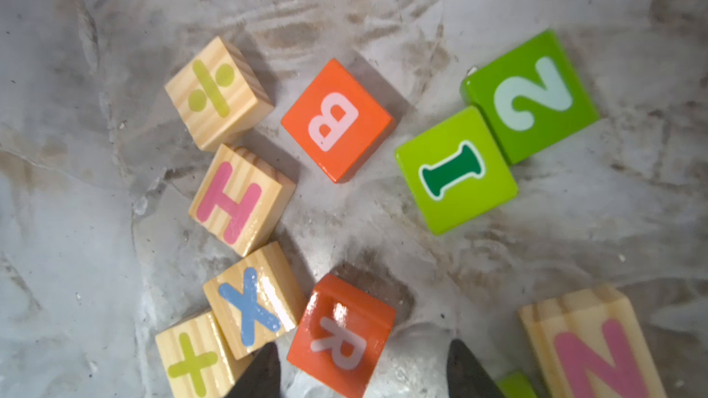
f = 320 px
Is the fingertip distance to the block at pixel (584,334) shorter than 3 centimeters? Nope.
